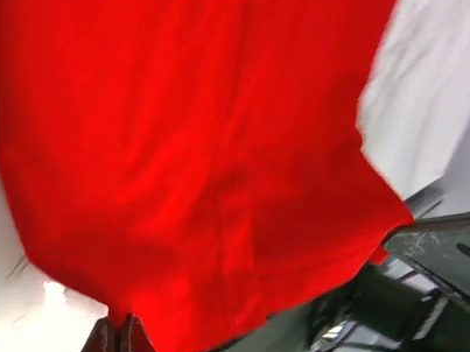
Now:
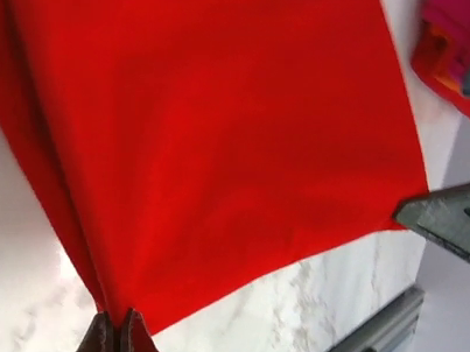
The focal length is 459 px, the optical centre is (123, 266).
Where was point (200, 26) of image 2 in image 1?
out of view
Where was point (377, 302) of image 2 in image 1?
[409, 186]
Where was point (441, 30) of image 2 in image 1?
out of view
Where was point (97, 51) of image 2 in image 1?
out of view
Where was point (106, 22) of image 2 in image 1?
out of view
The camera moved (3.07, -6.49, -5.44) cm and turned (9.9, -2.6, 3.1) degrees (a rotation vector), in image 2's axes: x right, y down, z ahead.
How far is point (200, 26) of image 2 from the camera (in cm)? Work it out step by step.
Match in image 1: out of view, so can't triangulate
Estimated depth: about 20.2 cm
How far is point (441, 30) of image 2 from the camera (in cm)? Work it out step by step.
Match in image 1: out of view, so can't triangulate
Estimated depth: about 37.0 cm
